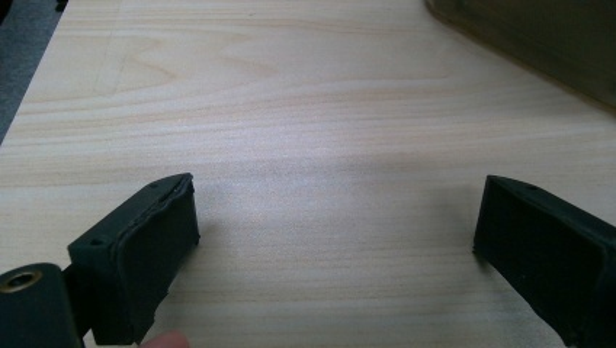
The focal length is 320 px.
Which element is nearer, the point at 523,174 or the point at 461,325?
the point at 461,325

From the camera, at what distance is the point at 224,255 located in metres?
0.100

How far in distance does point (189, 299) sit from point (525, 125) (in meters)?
0.135

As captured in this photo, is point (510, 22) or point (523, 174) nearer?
point (523, 174)

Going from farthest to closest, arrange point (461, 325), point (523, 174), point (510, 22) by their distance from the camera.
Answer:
point (510, 22) → point (523, 174) → point (461, 325)

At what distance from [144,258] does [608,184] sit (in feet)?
0.477

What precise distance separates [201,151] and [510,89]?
126mm

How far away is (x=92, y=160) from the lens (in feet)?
0.374

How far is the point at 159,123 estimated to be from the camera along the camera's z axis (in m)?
0.121

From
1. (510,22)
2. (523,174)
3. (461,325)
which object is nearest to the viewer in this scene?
(461,325)

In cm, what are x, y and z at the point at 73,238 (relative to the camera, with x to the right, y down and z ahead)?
(-7.5, 2.1, 10.0)

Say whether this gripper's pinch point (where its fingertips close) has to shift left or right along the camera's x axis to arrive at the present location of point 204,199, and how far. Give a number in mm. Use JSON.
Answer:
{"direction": "left", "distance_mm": 46}

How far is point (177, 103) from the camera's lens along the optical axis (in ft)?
0.410

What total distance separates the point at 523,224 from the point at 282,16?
0.130 m

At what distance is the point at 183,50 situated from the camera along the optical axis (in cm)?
13.8

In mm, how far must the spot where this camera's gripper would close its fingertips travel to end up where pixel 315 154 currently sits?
16

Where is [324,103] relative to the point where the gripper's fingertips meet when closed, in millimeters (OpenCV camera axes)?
(-3, -34, 12)

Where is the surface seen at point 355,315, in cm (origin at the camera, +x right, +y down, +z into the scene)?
(1.4, 4.2, 9.2)

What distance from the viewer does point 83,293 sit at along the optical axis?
0.059 metres

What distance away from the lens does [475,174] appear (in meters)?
0.111

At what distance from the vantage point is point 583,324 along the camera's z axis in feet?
0.194

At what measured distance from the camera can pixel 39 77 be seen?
0.430ft

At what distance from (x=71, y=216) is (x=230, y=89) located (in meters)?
0.072

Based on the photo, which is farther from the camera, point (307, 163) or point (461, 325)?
point (307, 163)

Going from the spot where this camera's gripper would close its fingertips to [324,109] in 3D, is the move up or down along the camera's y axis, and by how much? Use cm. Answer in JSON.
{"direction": "up", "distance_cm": 3.2}

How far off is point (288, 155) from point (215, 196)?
0.029m

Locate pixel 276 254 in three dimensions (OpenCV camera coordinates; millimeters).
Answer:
(-9, 26, 99)
